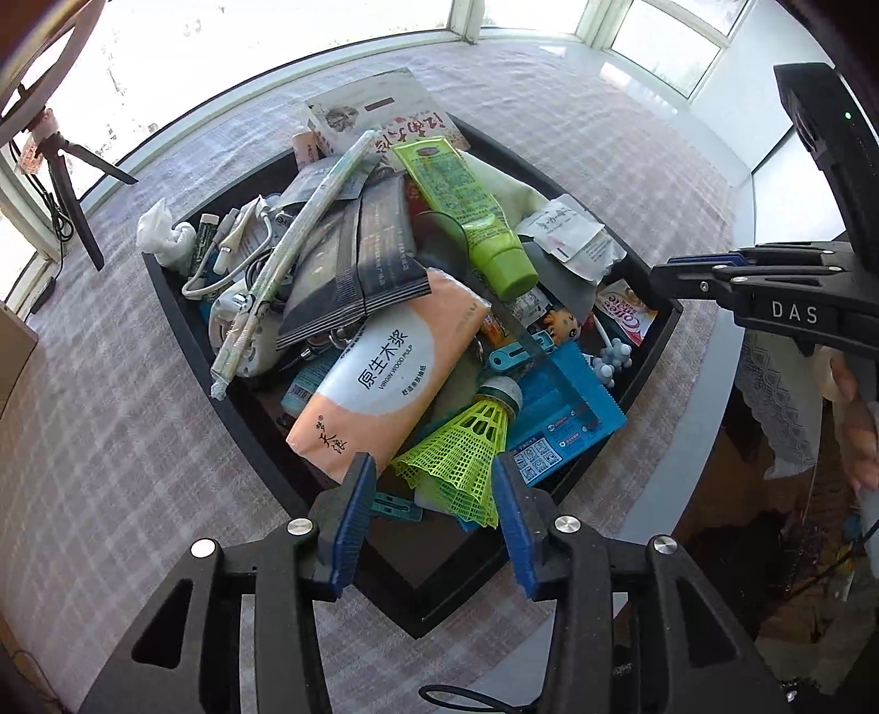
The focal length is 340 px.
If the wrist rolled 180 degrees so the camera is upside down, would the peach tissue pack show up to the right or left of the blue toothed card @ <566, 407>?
right
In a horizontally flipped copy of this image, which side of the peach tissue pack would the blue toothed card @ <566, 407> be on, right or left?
left
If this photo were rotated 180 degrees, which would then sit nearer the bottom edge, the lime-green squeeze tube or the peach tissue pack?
the lime-green squeeze tube
